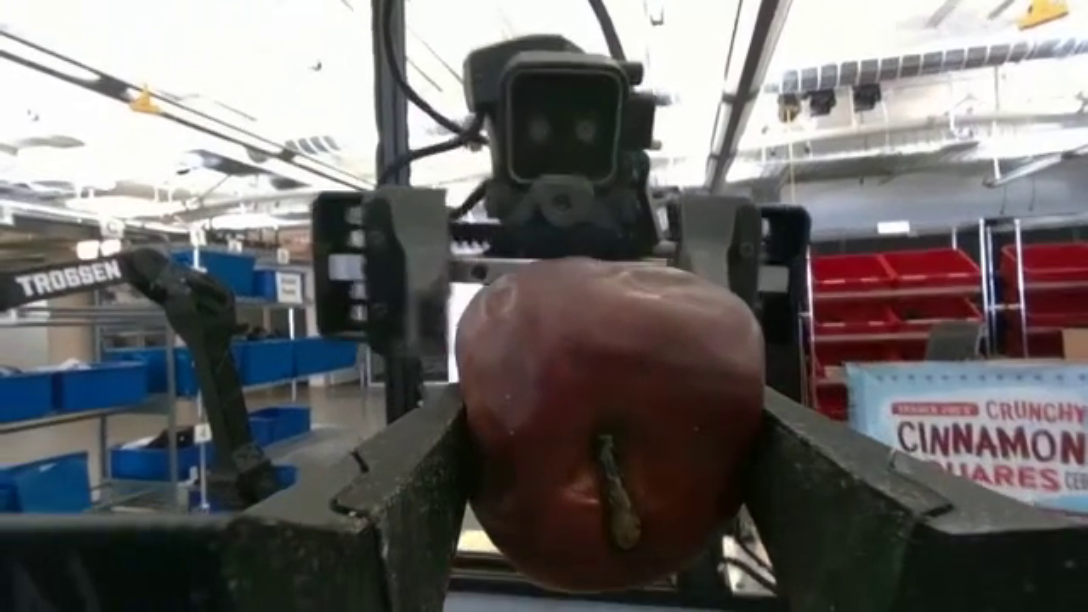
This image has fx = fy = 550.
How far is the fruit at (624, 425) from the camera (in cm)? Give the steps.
Real span ≈ 4.8 cm
Opposite edges: (468, 425), (759, 425)
Span in pixels = 759 - 468 = 291 px
Distance from the camera = focal length * real span / span in pixels = 550 * 4.8 / 291 = 9.1 cm
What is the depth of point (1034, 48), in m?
3.29
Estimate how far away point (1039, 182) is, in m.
4.12
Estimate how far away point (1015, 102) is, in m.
3.90
